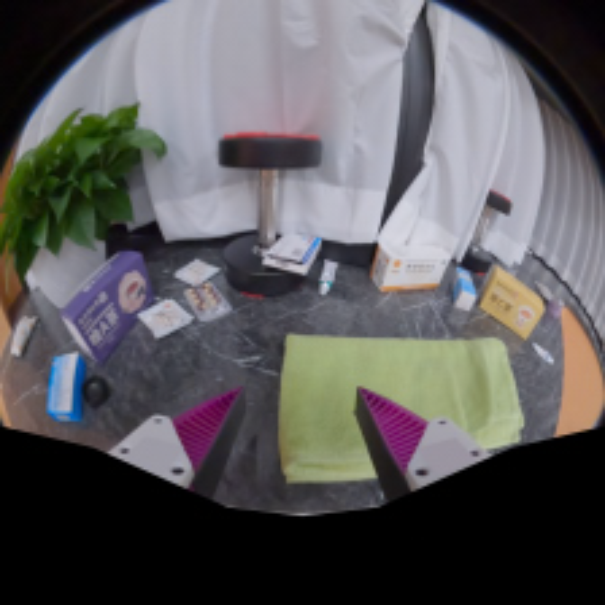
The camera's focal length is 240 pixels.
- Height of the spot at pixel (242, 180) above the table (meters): 0.164
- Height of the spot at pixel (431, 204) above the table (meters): 0.174
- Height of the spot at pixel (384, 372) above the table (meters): 0.020
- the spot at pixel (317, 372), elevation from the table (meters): 0.019
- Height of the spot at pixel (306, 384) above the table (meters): 0.019
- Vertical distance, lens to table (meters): 0.256
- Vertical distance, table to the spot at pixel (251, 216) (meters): 0.083
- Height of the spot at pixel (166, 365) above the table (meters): 0.000
